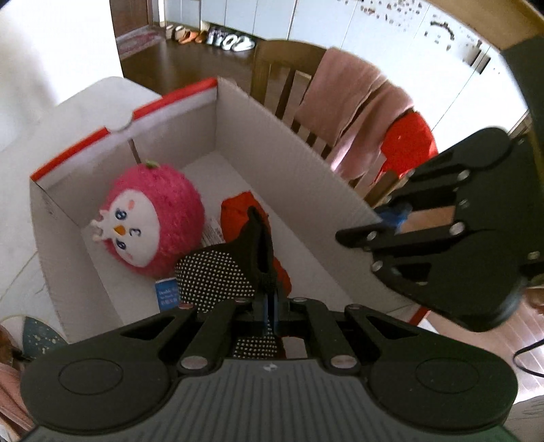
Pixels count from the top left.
Input: Tell me whether the wooden chair at (x=289, y=78) is closer to the camera than the point at (x=402, y=86).
Output: yep
Input: From the camera, how far is the point at (x=355, y=20)? Measure in centimetres. No need to be exact.
Output: 116 cm
Input: How far is the point at (x=315, y=275) from where the picture was taken? Measure in centimetres. No need to be exact.
Output: 26 cm
Input: Tell me the distance between the wooden chair at (x=289, y=78) and the point at (x=402, y=86). Measure in centimetres. No need to be exact.
Output: 126 cm
Input: Please estimate how far the point at (x=466, y=209) lies from the point at (x=315, y=275). Measure in centimetres. No need to be exact.
Output: 18 cm
Input: nearer the camera? the point at (x=482, y=268) or the point at (x=466, y=209)
Output: the point at (x=482, y=268)
Input: Say whether the point at (x=436, y=302) is located less than 6 cm from the camera that shot this.
Output: nope
